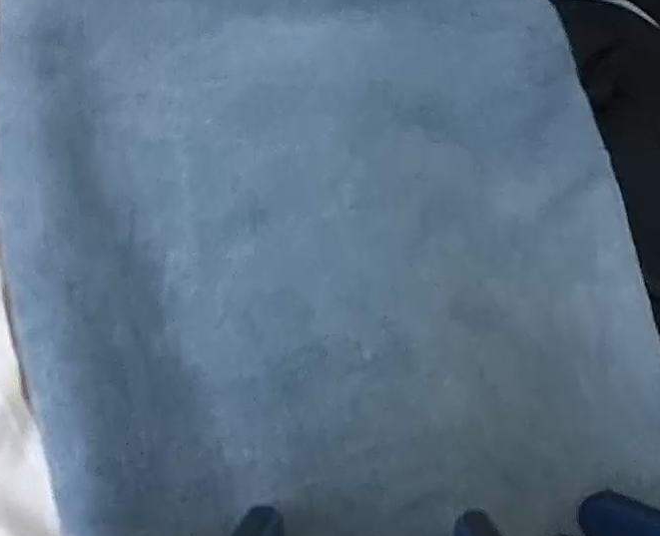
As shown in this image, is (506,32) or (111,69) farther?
(506,32)

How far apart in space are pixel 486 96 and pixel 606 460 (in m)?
0.138

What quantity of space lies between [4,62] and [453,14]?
6.37 inches

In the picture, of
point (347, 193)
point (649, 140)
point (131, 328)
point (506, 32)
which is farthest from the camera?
point (649, 140)

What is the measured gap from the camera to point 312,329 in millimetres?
183

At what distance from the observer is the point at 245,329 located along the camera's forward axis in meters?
0.174

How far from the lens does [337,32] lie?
9.06 inches

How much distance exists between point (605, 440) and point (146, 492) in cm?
16.6

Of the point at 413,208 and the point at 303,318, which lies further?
the point at 413,208

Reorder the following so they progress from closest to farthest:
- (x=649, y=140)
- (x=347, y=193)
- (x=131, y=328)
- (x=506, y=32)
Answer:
(x=131, y=328), (x=347, y=193), (x=506, y=32), (x=649, y=140)

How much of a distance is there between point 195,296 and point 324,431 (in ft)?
0.146

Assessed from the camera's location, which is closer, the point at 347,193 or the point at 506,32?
the point at 347,193

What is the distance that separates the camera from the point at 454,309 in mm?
212

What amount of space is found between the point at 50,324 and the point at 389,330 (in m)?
0.088

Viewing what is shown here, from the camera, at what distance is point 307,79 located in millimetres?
215

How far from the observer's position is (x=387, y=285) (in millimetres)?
200

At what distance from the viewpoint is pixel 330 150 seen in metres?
0.209

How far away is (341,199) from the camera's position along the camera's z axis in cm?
20.4

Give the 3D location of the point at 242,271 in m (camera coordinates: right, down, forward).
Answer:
(-0.021, 0.001, 0.180)

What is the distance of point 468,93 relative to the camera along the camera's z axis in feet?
0.850

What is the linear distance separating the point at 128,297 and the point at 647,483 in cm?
19.6

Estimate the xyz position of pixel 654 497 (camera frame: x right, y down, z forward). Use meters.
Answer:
(0.119, 0.082, 0.243)

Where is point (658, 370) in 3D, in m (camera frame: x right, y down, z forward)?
(0.135, 0.040, 0.280)
